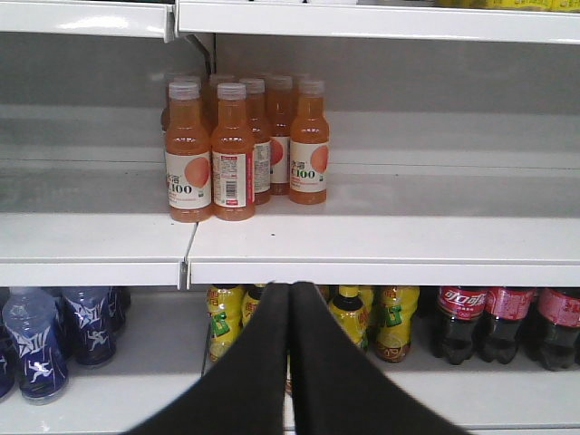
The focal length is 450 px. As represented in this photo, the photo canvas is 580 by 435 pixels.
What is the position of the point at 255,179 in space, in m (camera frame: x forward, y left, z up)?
(0.706, 0.053, 0.038)

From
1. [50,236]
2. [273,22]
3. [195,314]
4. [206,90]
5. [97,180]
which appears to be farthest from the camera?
[195,314]

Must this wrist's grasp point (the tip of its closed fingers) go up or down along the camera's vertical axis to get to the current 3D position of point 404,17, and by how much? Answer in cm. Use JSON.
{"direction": "up", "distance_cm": 22.0}

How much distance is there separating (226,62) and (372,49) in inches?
10.47

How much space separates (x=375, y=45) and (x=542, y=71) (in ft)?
1.045

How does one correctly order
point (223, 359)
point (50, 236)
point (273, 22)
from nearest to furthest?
point (223, 359)
point (273, 22)
point (50, 236)

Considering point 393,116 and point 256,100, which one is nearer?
point 256,100

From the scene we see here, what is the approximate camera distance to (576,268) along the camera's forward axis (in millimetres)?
597

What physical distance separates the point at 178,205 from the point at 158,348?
0.339 m

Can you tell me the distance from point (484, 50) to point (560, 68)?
0.500ft

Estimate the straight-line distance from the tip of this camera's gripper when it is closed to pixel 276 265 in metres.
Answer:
0.459

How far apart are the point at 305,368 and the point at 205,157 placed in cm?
58.2

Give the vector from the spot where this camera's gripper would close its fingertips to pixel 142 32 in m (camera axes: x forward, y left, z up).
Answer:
(0.325, 0.144, 0.200)

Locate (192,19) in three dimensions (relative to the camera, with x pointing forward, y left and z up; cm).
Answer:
(45.0, 9.6, 18.4)

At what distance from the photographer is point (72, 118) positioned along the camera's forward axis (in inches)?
32.89

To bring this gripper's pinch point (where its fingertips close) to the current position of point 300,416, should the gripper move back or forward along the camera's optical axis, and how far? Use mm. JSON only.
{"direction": "back", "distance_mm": 35}

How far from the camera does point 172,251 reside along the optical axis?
0.588m

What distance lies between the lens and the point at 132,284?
570 mm

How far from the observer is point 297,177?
73.3 cm

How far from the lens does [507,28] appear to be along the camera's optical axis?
467mm

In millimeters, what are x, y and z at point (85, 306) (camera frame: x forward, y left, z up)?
(750, 337, -171)

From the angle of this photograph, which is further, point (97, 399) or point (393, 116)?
point (393, 116)

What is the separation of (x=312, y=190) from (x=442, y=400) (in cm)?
41.5

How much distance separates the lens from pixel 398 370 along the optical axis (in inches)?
32.10

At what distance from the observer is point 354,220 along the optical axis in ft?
2.277

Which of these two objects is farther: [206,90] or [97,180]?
[97,180]

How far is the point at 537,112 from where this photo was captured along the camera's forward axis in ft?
2.863
